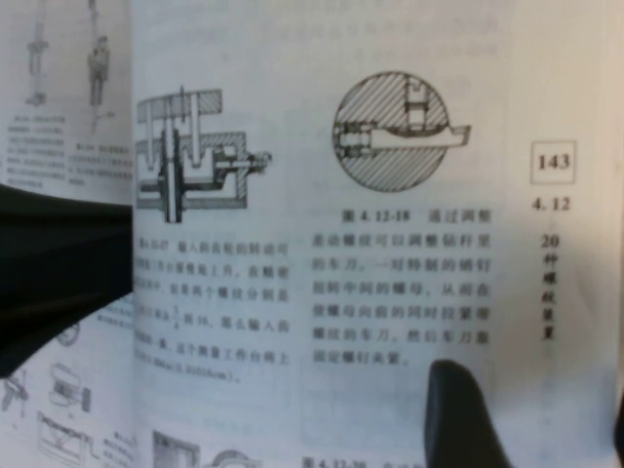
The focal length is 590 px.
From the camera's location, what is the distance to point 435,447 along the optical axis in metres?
0.08

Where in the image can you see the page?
(390, 245)

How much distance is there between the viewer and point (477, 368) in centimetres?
11.9

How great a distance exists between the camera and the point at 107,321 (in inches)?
8.19

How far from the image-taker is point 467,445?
3.33 inches

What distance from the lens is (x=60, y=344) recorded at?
0.23 m

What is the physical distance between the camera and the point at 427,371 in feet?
0.40

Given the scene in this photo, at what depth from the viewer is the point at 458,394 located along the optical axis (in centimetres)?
9.9

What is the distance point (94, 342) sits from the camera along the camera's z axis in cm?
21.3
